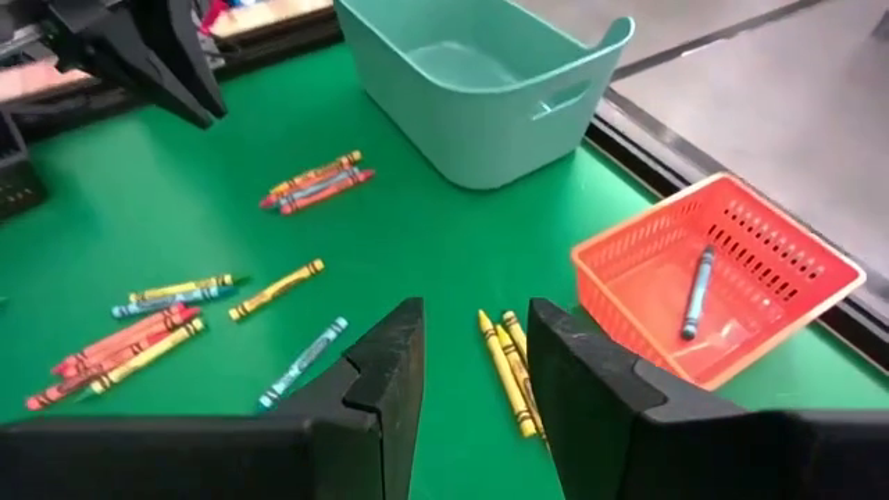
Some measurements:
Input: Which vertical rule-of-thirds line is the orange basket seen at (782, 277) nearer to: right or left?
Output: right
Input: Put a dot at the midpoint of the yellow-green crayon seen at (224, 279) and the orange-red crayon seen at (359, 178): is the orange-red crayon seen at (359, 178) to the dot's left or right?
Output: right
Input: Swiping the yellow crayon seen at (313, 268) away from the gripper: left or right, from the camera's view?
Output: left
